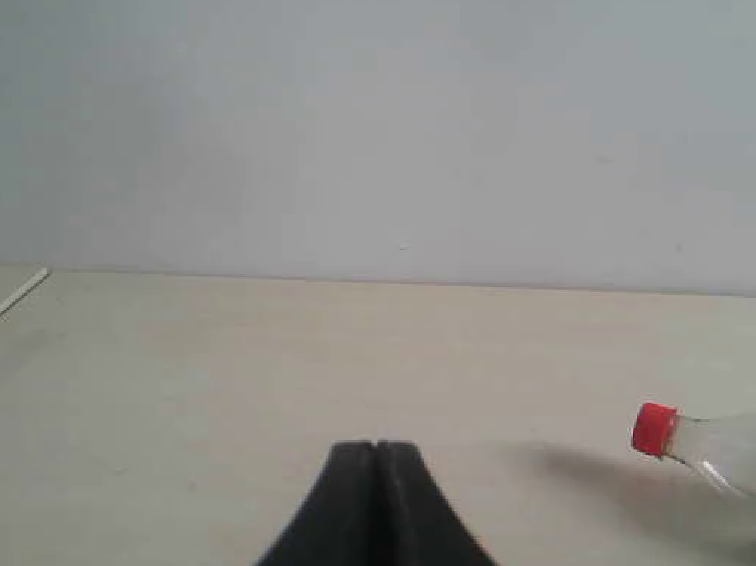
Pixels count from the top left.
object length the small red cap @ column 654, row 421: 2.7 cm
